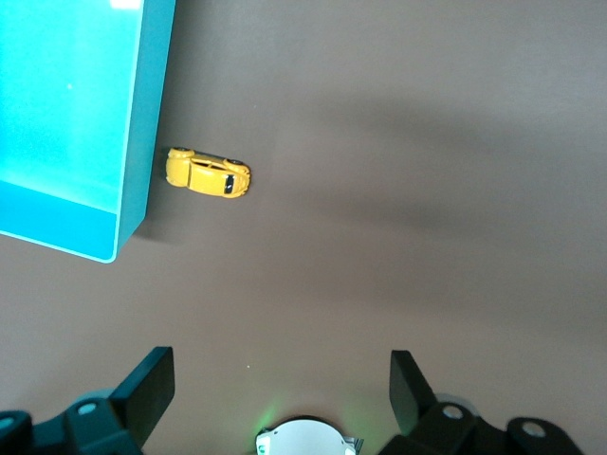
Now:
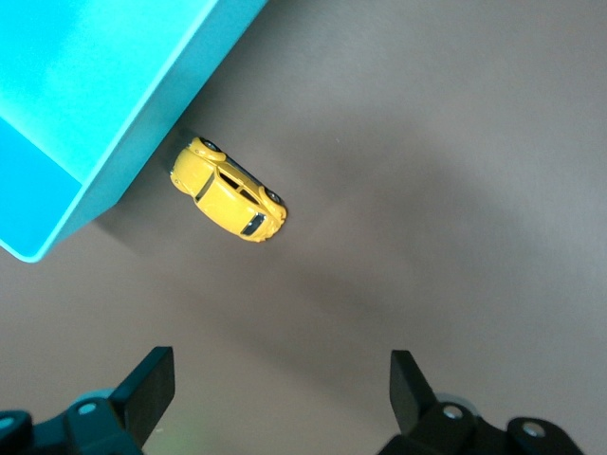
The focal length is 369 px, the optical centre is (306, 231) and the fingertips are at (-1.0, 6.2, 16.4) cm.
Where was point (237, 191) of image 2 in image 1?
[208, 167]
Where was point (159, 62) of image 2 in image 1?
[124, 112]
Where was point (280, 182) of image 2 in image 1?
[235, 151]
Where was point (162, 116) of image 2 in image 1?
[143, 143]
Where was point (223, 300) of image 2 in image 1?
[240, 247]
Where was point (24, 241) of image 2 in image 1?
[100, 252]
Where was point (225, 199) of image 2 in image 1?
[204, 176]
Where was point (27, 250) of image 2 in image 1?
[105, 256]
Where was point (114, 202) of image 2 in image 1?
[142, 217]
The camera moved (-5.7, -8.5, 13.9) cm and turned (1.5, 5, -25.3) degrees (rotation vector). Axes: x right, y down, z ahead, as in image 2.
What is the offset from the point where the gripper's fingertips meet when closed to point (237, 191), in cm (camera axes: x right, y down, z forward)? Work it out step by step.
In image 1: (208, 167)
Lens distortion: small
Corrected for the turn = (208, 167) rotated by (-1.5, -5, 25.3) degrees = (210, 132)
Shift in y = 132 - 191 = -59 px
Pixels from centre = 132 - 231 = -99 px
Depth = (focal length * move down - pixels from centre * move ahead) / shift = (369 * (-8.5) - (-99) * 13.9) / (-59) = (-3136.5 - (-1376.1)) / (-59) = -1760.4 / (-59) = 29.8 cm
Right of the camera = (x - centre x) * depth / focal length = (237 - 306) * 29.8 / 369 = -5.6 cm
Down from the camera = (y - centre y) * depth / focal length = (191 - 231) * 29.8 / 369 = -3.2 cm
Offset = (right, down, depth) - fingertips = (-5.6, -3.2, 29.8) - (-1.0, 6.2, 16.4) = (-4.6, -9.4, 13.4) cm
Would closing now pinch that exact spot? no
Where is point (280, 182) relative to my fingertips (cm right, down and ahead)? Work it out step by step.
In image 1: (235, 151)
Lens distortion: small
Corrected for the turn = (235, 151) rotated by (-1.5, -5, 25.3) degrees = (242, 130)
Shift in y = 130 - 182 = -52 px
Pixels from centre = 130 - 231 = -101 px
Depth = (focal length * move down - pixels from centre * move ahead) / shift = (369 * (-8.5) - (-101) * 13.9) / (-52) = (-3136.5 - (-1403.9)) / (-52) = -1732.6 / (-52) = 33.3 cm
Right of the camera = (x - centre x) * depth / focal length = (280 - 306) * 33.3 / 369 = -2.3 cm
Down from the camera = (y - centre y) * depth / focal length = (182 - 231) * 33.3 / 369 = -4.4 cm
Offset = (right, down, depth) - fingertips = (-2.3, -4.4, 33.3) - (-1.0, 6.2, 16.4) = (-1.3, -10.6, 16.9) cm
Would closing now pinch that exact spot? no
